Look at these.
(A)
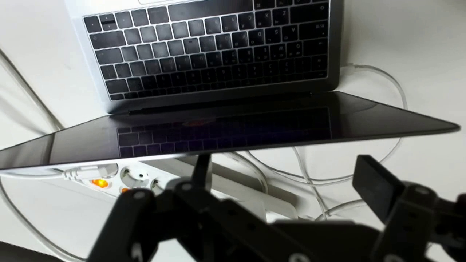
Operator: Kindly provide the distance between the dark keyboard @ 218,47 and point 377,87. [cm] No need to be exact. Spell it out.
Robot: twenty centimetres
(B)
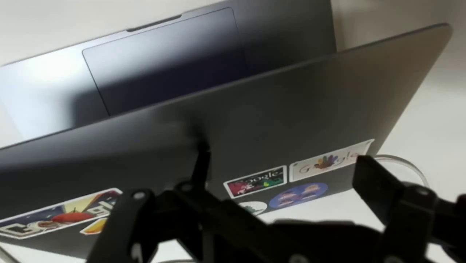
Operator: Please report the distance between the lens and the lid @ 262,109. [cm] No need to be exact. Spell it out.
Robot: fourteen centimetres
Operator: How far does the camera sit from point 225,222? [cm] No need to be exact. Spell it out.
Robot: nine centimetres
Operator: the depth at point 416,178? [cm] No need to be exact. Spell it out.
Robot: thirty-one centimetres
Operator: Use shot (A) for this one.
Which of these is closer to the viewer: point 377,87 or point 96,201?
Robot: point 377,87
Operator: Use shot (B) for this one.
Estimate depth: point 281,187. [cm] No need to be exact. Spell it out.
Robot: twenty-two centimetres
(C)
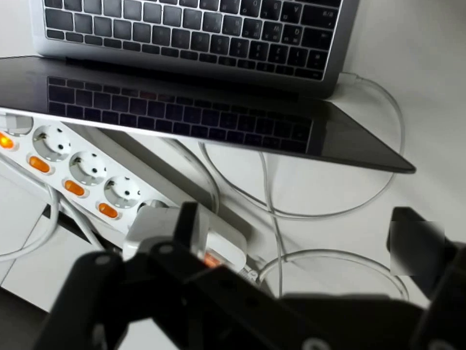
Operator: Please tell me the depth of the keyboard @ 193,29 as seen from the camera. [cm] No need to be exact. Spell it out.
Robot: thirty-four centimetres
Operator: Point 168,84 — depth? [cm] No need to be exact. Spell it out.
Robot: thirty-four centimetres
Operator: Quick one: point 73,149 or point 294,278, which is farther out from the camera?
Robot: point 294,278
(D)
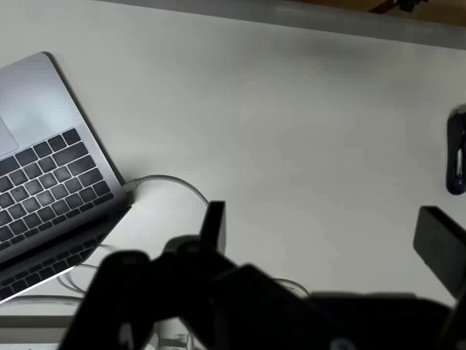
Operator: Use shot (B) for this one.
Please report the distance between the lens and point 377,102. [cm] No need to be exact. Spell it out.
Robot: fifteen centimetres
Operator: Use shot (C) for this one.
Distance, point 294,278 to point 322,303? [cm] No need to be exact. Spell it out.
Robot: forty centimetres
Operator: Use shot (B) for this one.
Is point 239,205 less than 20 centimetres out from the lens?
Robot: yes
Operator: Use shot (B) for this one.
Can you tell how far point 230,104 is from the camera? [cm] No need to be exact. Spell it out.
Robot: thirteen centimetres
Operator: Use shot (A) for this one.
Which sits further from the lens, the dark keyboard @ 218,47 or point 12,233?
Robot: point 12,233
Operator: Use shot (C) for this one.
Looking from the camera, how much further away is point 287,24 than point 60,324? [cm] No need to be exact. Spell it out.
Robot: twenty-five centimetres
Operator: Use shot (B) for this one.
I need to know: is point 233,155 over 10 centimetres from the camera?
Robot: yes
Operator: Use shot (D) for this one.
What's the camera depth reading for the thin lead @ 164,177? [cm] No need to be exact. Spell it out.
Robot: forty-nine centimetres
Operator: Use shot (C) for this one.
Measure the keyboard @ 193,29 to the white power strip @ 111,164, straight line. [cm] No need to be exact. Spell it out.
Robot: sixteen centimetres
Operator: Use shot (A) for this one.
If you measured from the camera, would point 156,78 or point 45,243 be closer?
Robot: point 156,78
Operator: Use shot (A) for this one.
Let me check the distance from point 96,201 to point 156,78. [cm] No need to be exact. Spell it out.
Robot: twenty-five centimetres
